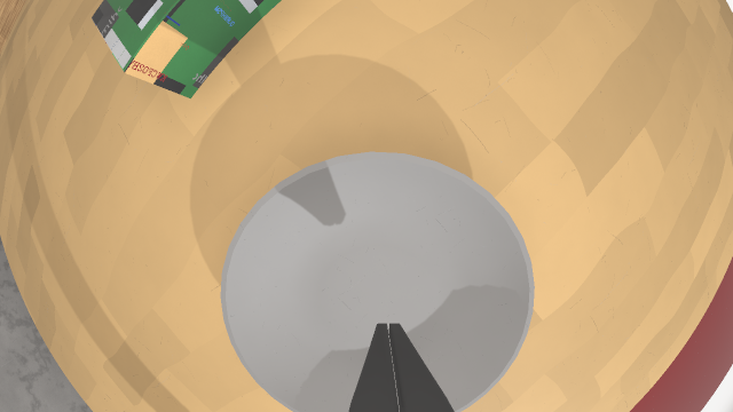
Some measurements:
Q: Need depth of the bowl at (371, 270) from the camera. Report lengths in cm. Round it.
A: That's 15 cm.
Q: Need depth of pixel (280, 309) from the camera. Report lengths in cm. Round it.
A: That's 15 cm.
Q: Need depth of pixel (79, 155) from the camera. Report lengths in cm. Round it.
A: That's 16 cm.
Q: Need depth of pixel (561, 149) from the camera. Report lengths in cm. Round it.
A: That's 14 cm.
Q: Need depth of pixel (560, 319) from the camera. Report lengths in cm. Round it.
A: That's 15 cm.
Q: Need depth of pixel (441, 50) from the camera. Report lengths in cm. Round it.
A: That's 14 cm.
